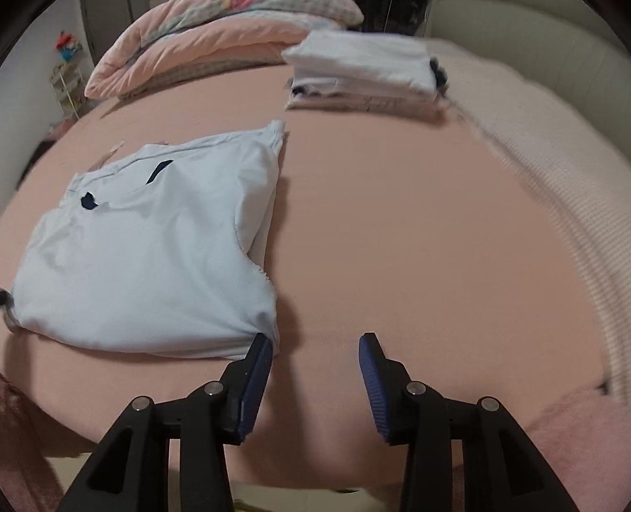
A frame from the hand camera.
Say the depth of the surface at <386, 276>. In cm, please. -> ~16.0 cm
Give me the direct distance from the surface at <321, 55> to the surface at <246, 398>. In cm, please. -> ~40.8 cm
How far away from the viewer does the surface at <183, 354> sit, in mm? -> ~129 mm
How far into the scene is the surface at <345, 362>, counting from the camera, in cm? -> ~12.9 cm
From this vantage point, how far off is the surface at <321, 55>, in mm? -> ~290 mm
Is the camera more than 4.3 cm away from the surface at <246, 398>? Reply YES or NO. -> YES
